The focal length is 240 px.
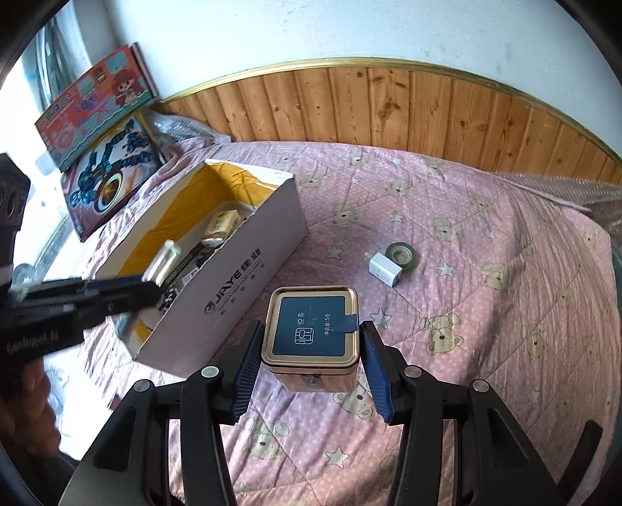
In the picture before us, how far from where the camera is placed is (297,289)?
0.428 feet

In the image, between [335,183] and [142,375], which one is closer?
[142,375]

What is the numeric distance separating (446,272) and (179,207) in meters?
0.476

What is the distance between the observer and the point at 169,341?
0.733 ft

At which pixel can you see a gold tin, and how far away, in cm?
[311,331], 11.3 cm

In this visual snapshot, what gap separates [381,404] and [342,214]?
370mm

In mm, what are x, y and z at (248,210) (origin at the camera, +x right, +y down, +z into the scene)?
(-122, -105, 453)

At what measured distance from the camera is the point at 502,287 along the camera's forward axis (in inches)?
10.60

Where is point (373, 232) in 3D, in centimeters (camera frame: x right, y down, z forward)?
(10.3, -5.1, 38.0)

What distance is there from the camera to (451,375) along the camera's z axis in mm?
226

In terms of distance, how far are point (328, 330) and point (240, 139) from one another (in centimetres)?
76.5

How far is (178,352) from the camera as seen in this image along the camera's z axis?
0.786 feet

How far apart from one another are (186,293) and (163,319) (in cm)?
3.8

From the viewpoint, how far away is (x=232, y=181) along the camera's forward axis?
40.7 centimetres

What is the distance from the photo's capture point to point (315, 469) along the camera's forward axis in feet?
0.661

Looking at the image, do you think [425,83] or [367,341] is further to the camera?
[425,83]

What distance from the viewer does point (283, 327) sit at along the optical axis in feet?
0.381

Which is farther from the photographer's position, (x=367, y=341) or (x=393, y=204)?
(x=393, y=204)
